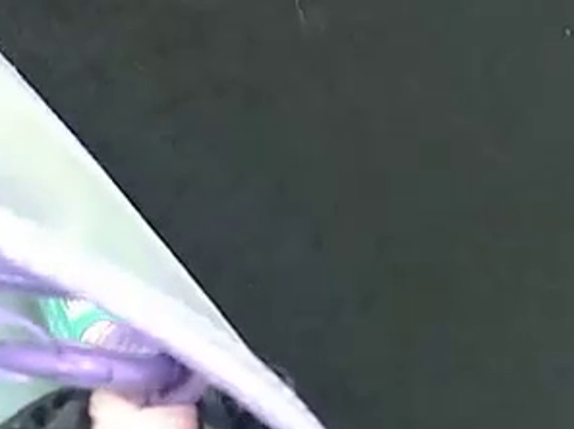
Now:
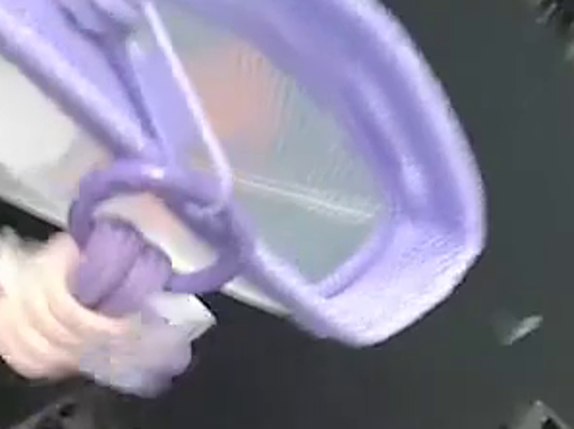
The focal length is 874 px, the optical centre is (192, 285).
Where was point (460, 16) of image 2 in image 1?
out of view
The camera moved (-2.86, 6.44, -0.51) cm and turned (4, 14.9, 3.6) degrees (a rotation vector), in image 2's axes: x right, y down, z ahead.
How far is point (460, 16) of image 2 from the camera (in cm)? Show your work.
Match in image 1: out of view, so can't triangulate
Depth by eye ≈ 43.7 cm
